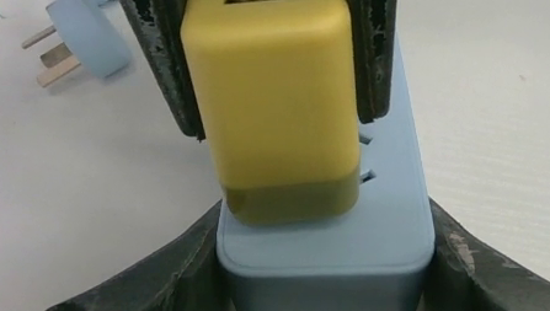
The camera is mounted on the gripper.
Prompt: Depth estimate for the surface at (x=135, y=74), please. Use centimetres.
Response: Around 24.6 centimetres.

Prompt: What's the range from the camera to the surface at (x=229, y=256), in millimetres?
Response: Around 103 millimetres.

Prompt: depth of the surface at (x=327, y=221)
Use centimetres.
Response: Around 10.5 centimetres.

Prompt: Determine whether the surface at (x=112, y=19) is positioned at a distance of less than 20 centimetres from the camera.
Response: No.

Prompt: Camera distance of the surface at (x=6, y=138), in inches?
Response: Around 9.1 inches.

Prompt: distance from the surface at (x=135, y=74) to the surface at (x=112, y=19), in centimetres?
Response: Around 4.1 centimetres.

